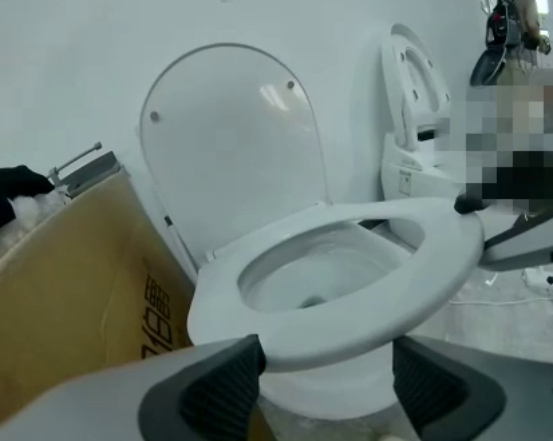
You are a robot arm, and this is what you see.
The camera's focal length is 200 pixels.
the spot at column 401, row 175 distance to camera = 718 millimeters
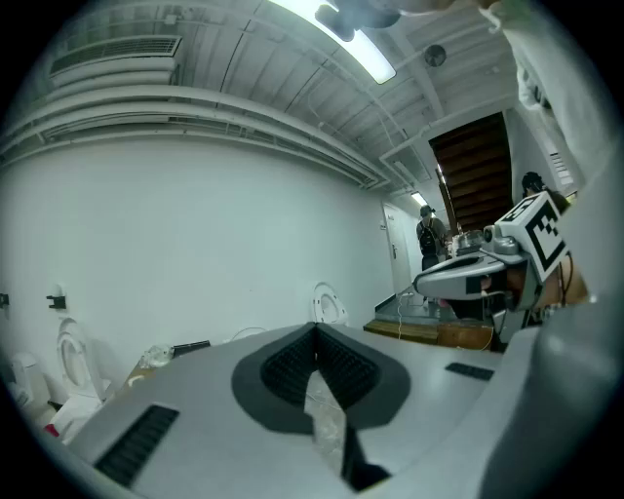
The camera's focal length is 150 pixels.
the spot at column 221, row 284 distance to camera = 1037 millimeters
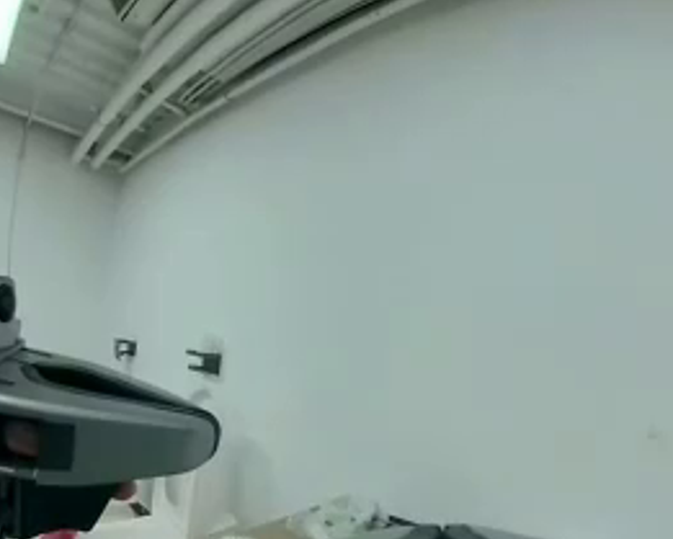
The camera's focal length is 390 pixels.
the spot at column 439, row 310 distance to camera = 1040 millimeters
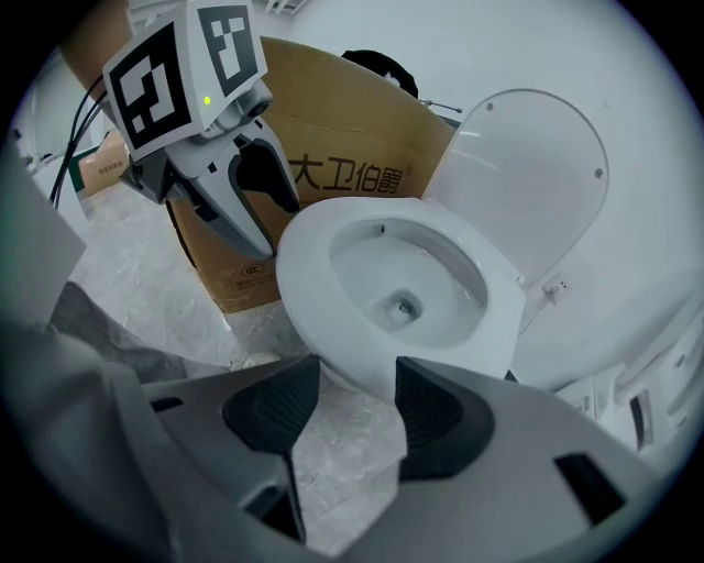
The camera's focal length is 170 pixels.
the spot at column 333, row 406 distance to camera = 381 millimeters
